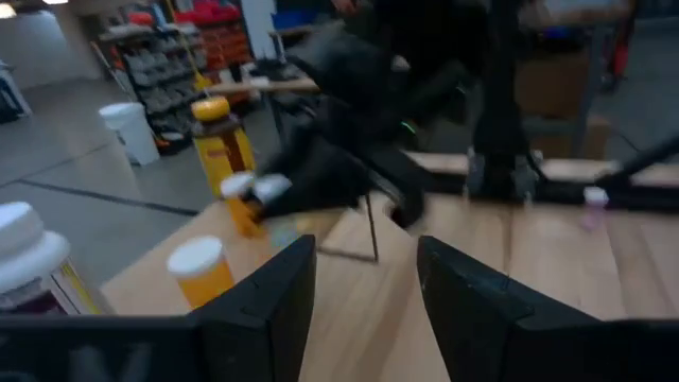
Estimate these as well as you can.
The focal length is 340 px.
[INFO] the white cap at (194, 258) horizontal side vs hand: left
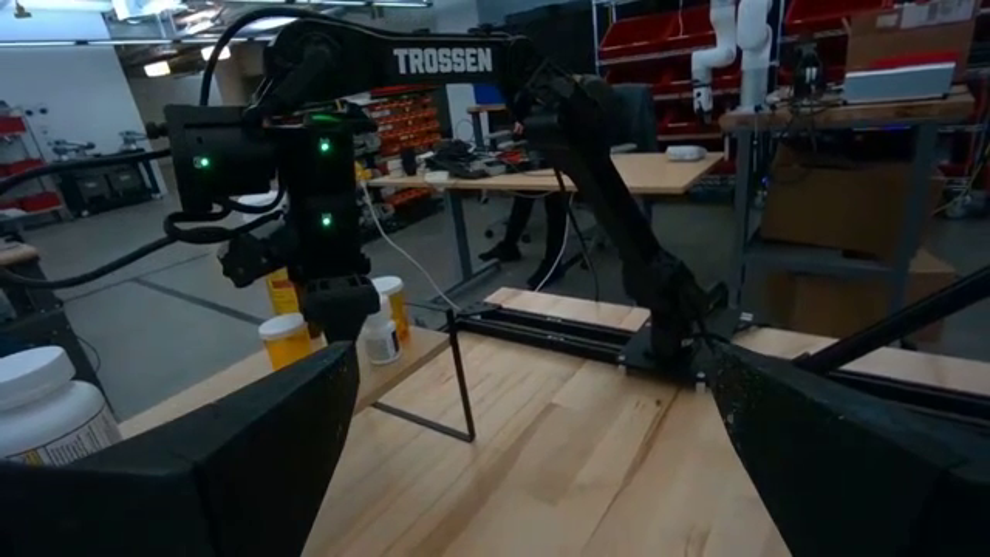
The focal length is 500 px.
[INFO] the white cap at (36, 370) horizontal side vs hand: left
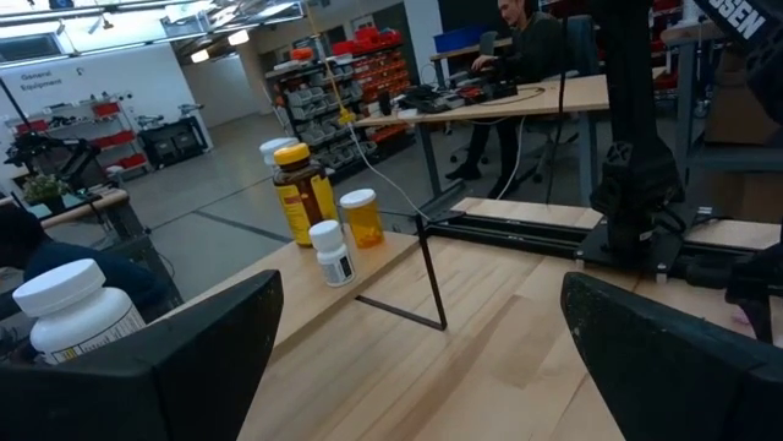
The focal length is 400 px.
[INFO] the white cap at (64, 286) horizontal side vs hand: left
